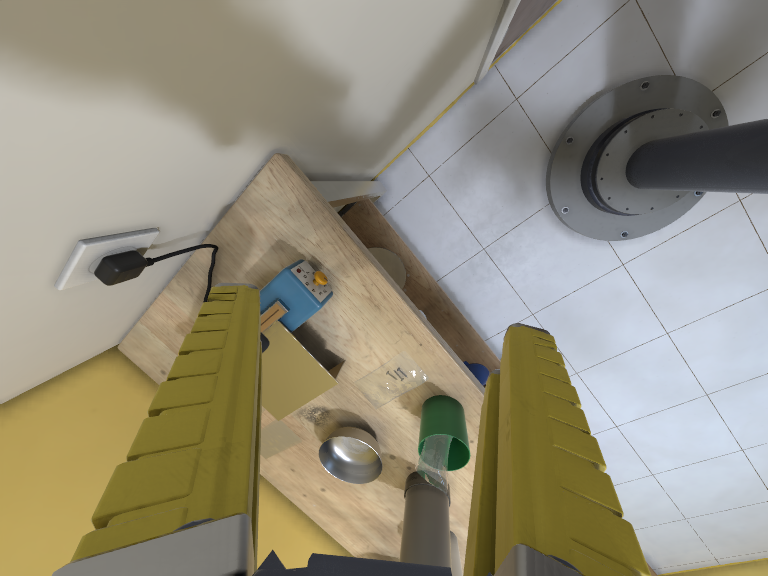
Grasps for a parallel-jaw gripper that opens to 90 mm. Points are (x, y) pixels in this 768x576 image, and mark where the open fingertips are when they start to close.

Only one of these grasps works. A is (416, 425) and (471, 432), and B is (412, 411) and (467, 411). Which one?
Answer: A

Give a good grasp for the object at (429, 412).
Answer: [[414, 424], [469, 423]]

